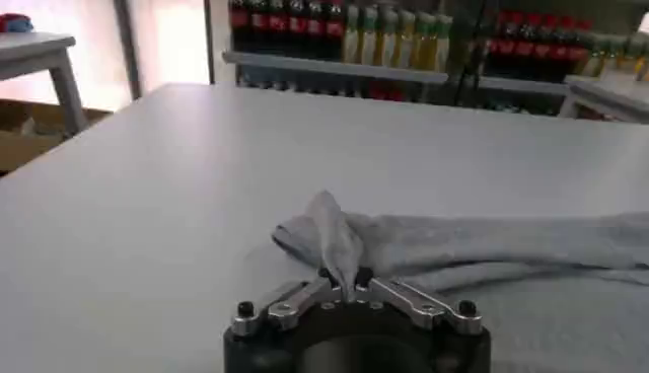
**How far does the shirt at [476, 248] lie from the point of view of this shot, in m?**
Approximately 0.250 m.

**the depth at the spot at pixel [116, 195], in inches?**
Approximately 11.5 in.

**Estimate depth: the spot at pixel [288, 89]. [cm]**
Approximately 140.1 cm.

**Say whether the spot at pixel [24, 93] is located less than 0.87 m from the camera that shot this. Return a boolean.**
False

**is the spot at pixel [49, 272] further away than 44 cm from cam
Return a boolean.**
False

